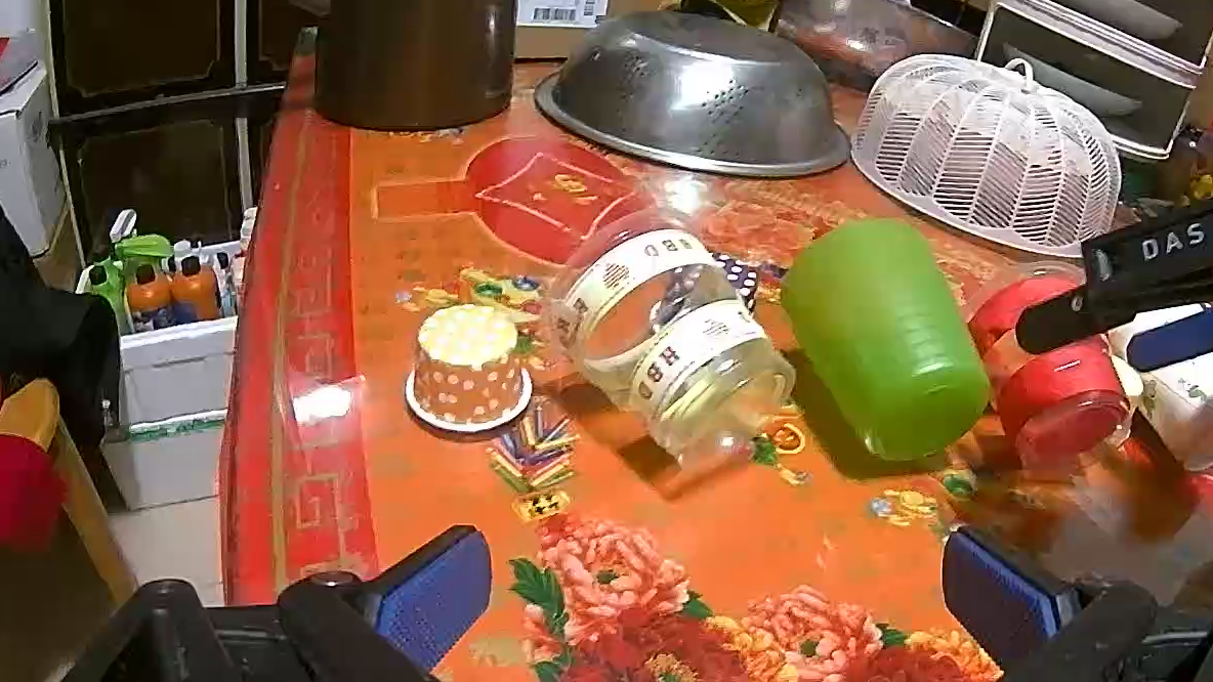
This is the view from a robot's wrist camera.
Q1. If the only one of the steel colander at pixel [677, 89] and the green cup at pixel [877, 321] left unmoved is the one nearest the lens, is the steel colander at pixel [677, 89] left unmoved?
a. no b. yes
A1. a

Q2. Measuring distance in pixels from the image's bottom edge, which of the steel colander at pixel [677, 89] or the green cup at pixel [877, 321] is closer?
a. the green cup b. the steel colander
A2. a

Q3. To slide the green cup at pixel [877, 321] toward the centre of the photo, which side of it should I push, left or right?
a. left b. right
A3. b

Q4. Which way would you flick the steel colander at pixel [677, 89], left or right from the camera's view, to widen its gap to the green cup at pixel [877, 321]?
a. right b. left
A4. b

